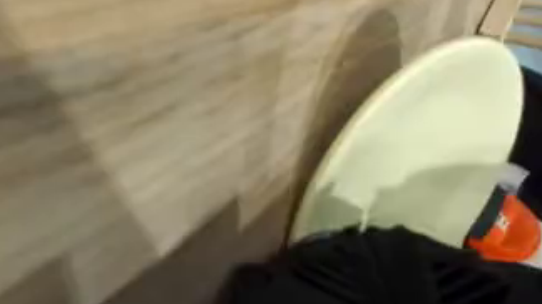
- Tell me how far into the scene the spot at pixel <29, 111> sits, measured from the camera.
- Its depth is about 7.7 centimeters.
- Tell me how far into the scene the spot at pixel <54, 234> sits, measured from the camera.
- Its depth is about 8.8 centimeters.
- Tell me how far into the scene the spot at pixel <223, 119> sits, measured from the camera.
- Its depth is about 12.6 centimeters.
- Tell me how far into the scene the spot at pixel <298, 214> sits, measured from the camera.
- Its depth is about 17.1 centimeters.
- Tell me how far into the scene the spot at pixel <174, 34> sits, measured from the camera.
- Its depth is about 10.3 centimeters.
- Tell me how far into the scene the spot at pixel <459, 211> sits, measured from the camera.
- Its depth is about 22.4 centimeters.
